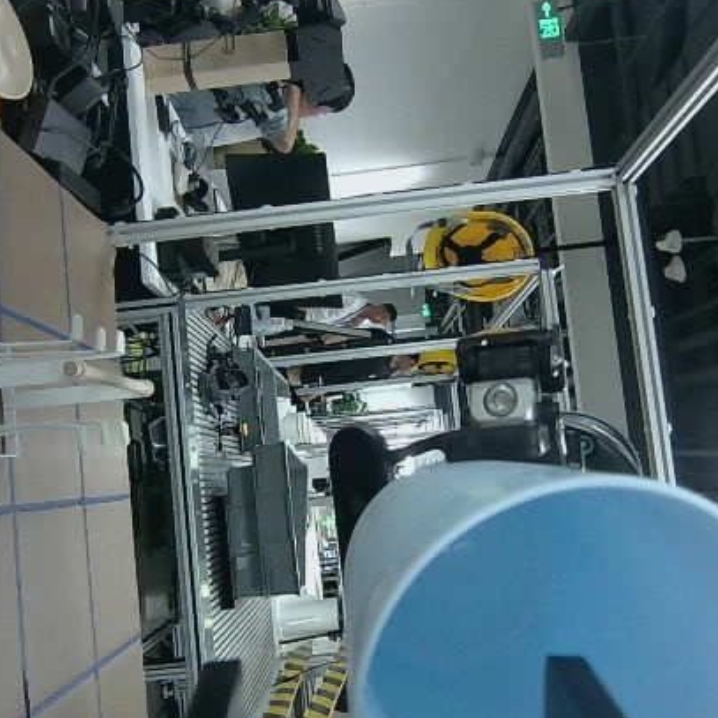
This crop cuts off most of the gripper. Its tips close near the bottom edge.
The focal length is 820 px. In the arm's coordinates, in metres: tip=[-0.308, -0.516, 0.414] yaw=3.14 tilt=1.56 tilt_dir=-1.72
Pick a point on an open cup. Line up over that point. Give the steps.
Open cup: pixel (524, 588)
Going straight down, the gripper lands at: (394, 698)
Gap right in the image ≈ 0.014 m
Gap up in the image ≈ 0.064 m
Image right, in the arm's axes = (cos(yaw), sin(yaw)) = (cos(3.14), sin(3.14)) = (-1.000, 0.002)
Image up, in the arm's axes = (-sin(yaw), cos(yaw)) = (-0.002, -1.000)
Move = gap right · image right + gap up · image up = 0.014 · (-1.000, 0.002) + 0.064 · (-0.002, -1.000) = (-0.014, -0.064) m
Goal = tip + move = (-0.308, -0.516) + (-0.014, -0.064) = (-0.322, -0.580) m
Distance to move = √((-0.014)² + (-0.064)²) = 0.066 m
Lined up before the move (within 0.02 m)? 0.066 ≥ 0.02, so no
